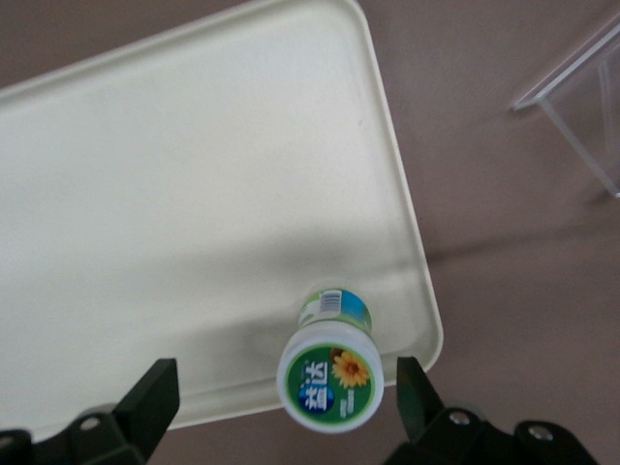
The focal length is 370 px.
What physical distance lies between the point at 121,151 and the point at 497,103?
25.9 centimetres

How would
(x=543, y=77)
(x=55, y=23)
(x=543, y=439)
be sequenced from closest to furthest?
1. (x=543, y=439)
2. (x=543, y=77)
3. (x=55, y=23)

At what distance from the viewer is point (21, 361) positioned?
299 mm

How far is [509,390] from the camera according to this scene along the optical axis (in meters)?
0.268

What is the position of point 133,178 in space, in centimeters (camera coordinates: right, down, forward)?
(-13.0, -3.9, 26.7)

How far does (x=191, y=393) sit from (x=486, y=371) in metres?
0.222

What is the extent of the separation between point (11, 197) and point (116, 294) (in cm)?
10.7

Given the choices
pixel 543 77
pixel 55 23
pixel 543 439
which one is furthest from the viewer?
pixel 55 23

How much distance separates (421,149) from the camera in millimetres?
249

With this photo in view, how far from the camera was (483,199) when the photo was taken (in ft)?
0.819

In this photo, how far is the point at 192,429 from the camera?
295 millimetres

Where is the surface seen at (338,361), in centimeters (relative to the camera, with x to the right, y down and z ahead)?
(1.2, 6.4, 18.6)

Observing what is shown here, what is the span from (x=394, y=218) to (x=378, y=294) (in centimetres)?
5.5

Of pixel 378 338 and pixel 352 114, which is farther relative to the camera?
pixel 378 338

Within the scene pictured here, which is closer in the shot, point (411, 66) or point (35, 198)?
point (411, 66)

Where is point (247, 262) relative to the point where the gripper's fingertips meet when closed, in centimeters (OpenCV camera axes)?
(-3.8, -3.2, 11.3)

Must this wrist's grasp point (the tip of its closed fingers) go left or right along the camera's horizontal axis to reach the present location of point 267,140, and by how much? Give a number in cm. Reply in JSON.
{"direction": "left", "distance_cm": 2.2}

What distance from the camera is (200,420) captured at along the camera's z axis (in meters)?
0.288

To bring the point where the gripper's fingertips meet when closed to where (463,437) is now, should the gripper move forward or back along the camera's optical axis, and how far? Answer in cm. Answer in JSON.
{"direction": "back", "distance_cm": 6.7}

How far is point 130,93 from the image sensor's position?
258mm

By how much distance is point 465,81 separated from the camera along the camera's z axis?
24.0 centimetres

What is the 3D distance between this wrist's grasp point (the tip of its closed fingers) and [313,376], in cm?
3.9

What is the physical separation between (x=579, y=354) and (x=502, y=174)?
0.454 ft

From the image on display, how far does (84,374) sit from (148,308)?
8.2 centimetres

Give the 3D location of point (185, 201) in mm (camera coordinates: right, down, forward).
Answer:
(-92, -22, 266)

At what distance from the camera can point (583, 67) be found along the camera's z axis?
0.232 metres

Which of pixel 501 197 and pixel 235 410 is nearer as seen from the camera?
pixel 501 197
